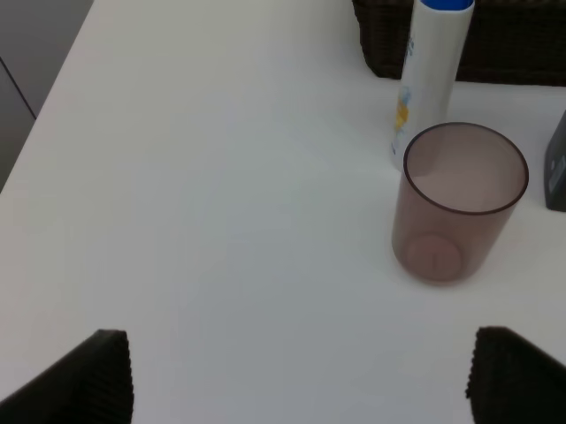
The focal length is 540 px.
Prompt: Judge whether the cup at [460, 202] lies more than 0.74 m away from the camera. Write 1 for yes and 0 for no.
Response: 0

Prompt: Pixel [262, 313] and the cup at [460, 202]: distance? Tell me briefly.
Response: approx 0.158 m

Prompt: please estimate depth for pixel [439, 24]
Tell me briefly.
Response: Depth: 0.351 m.

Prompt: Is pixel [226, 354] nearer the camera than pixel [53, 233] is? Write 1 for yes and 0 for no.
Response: 1

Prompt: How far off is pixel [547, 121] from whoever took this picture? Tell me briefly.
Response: 0.467 m, roughly.

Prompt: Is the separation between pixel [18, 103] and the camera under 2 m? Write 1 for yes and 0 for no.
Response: 1

